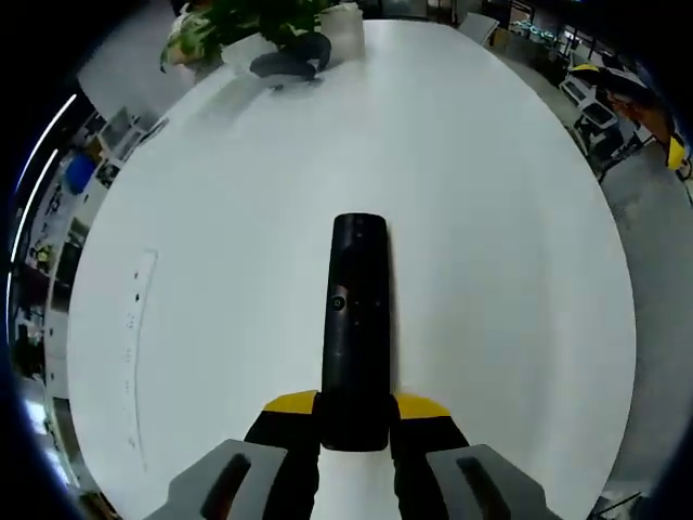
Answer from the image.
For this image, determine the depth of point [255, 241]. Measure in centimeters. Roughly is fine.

18 cm

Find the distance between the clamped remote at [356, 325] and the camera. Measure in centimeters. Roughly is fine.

12 cm

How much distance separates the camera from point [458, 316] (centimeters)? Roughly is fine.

15 cm

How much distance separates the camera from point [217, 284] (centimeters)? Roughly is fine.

17 cm

